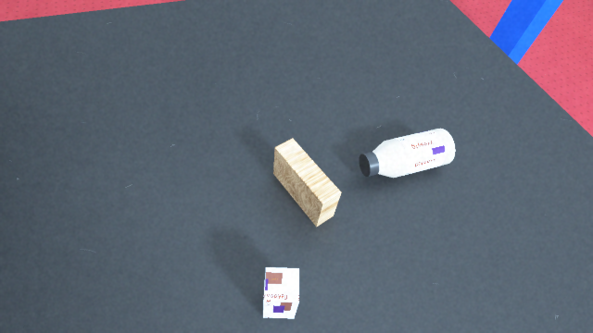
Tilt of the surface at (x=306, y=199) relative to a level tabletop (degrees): 90
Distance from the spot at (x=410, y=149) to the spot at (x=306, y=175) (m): 0.141
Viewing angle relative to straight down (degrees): 35
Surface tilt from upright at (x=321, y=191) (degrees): 90
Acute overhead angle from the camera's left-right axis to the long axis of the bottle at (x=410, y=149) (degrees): 19
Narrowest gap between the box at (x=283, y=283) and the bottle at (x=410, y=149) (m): 0.164
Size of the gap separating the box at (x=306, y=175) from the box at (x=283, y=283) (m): 0.078
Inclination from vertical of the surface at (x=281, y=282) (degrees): 90
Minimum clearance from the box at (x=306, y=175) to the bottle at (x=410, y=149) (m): 0.064
